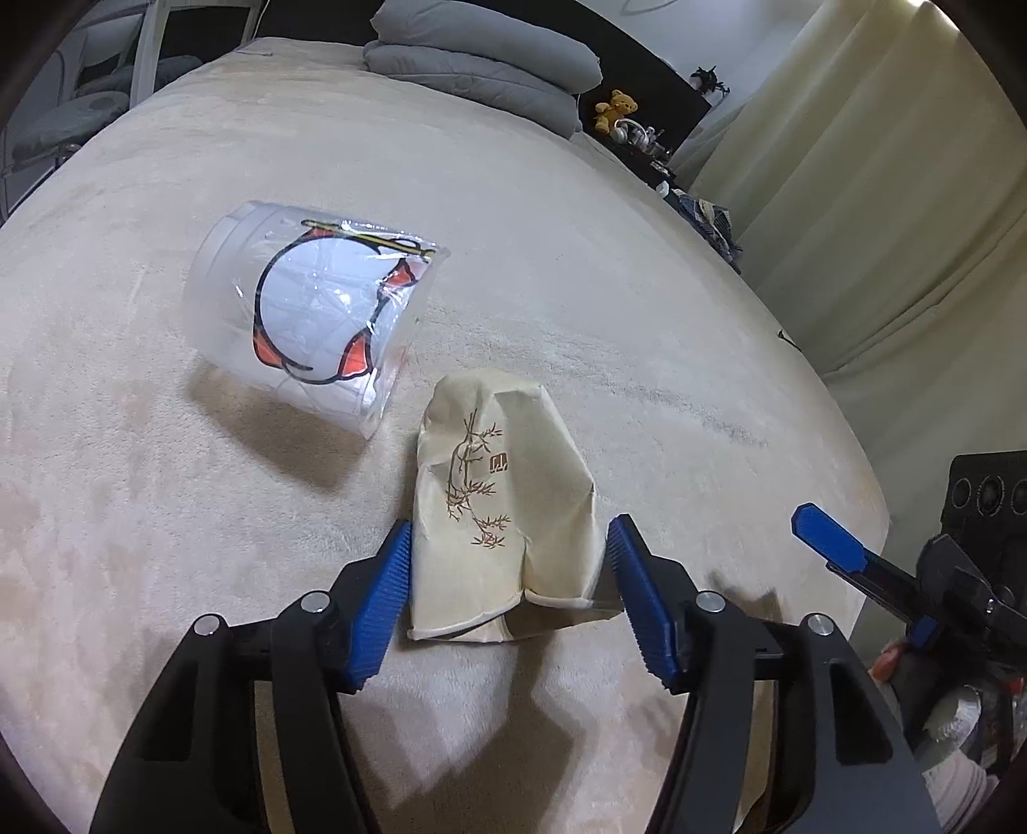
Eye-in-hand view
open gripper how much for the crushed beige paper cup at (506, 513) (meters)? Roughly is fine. 0.05 m
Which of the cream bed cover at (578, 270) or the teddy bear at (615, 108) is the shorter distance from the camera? the cream bed cover
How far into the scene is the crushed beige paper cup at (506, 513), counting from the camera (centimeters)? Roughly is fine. 11 cm
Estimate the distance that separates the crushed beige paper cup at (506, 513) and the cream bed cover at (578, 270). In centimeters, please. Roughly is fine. 27 cm
